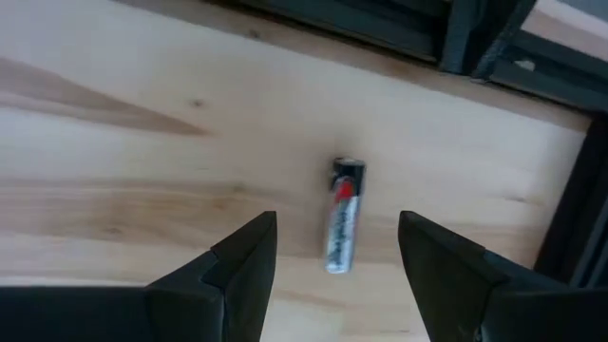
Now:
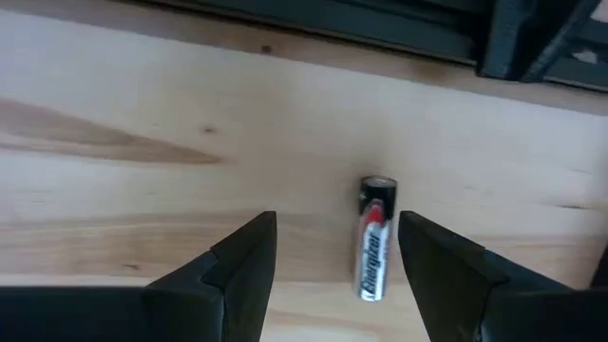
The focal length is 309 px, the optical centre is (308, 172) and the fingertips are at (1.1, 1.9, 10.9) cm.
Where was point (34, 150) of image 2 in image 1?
[29, 110]
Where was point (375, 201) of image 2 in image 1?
[346, 178]
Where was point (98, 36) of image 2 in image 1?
[102, 8]
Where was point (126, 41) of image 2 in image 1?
[129, 15]
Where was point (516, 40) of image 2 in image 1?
[467, 41]
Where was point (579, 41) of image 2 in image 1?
[517, 49]
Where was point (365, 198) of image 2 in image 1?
[336, 175]
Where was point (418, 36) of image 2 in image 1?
[388, 32]
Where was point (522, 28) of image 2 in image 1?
[473, 33]
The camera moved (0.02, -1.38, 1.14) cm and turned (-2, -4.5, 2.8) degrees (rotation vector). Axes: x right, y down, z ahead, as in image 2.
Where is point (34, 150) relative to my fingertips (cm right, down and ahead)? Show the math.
In image 1: (29, 110)
Lens distortion: small
With the camera's turn undone = (29, 110) rotated by (2, 4.5, -2.8) degrees = (66, 115)
Disparity in y = 115 - 150 = -35 px
Pixels from centre = 115 - 172 = -57 px
Depth = (focal length × move down - pixels from centre × move ahead) / disparity = (309 × (-1.38) - (-57) × 1.14) / (-35) = (-426.42 - (-64.98)) / (-35) = -361.44 / (-35) = 10.3 cm
Right of the camera ≈ -9.3 cm
Down from the camera ≈ -0.8 cm
Offset = (right, down, depth) - fingertips = (-9.3, -0.8, 10.3) - (1.1, 1.9, 10.9) = (-10.4, -2.7, -0.6) cm
Between the fingers? no
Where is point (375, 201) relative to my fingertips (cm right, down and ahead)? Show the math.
In image 1: (346, 178)
Lens distortion: small
With the camera's turn undone = (346, 178) rotated by (2, 4.5, -2.8) degrees = (371, 165)
Disparity in y = 165 - 201 = -36 px
Pixels from centre = 165 - 172 = -7 px
Depth = (focal length × move down - pixels from centre × move ahead) / disparity = (309 × (-1.38) - (-7) × 1.14) / (-36) = (-426.42 - (-7.98)) / (-36) = -418.44 / (-36) = 11.6 cm
Right of the camera = (x - centre x) × depth / focal length = (375 - 308) × 11.6 / 309 = 2.5 cm
Down from the camera = (y - centre y) × depth / focal length = (201 - 172) × 11.6 / 309 = 1.1 cm
Offset = (right, down, depth) - fingertips = (2.5, 1.1, 11.6) - (1.1, 1.9, 10.9) = (1.4, -0.8, 0.7) cm
Between the fingers? maybe
